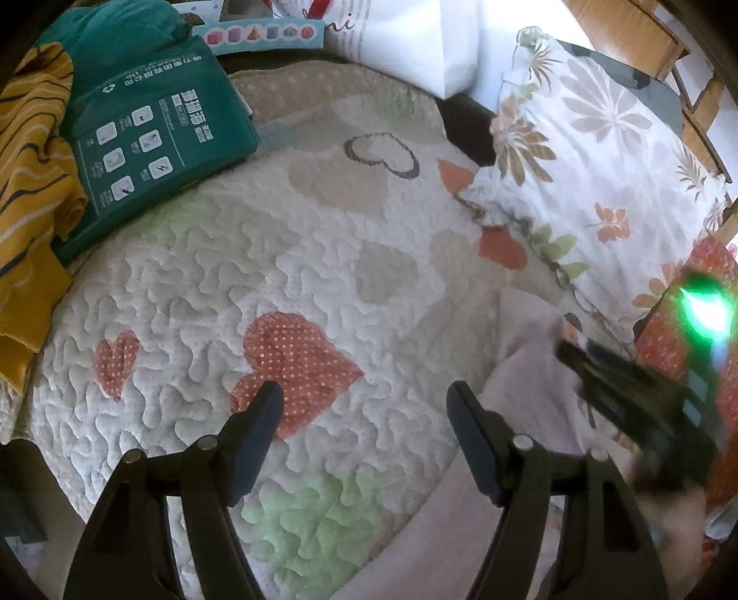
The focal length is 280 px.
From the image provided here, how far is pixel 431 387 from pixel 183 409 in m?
0.185

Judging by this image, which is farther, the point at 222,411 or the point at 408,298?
the point at 408,298

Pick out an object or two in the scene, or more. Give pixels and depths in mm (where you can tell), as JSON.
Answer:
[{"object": "garment", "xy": [521, 360]}, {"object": "pillow", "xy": [600, 162]}, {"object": "quilt", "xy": [277, 277], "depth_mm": 213}, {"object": "package", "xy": [152, 139], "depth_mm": 169}]

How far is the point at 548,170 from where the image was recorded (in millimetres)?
316

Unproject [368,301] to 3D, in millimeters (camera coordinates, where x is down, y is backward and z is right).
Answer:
(-6, -235, 2)

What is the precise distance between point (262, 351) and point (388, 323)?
10.2 cm

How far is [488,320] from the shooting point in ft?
0.921

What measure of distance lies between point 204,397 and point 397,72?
564mm

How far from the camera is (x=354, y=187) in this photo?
292mm

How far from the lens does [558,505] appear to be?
0.614 feet

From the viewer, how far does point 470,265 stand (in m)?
0.305

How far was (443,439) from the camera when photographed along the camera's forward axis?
20.2 centimetres

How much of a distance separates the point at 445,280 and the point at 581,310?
0.876ft

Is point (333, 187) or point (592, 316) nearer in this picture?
point (333, 187)

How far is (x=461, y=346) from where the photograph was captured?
0.252 meters

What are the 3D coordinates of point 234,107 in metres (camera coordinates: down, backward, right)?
(-0.210, -0.216, -0.137)

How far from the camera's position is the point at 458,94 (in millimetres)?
440

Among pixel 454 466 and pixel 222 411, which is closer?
pixel 222 411
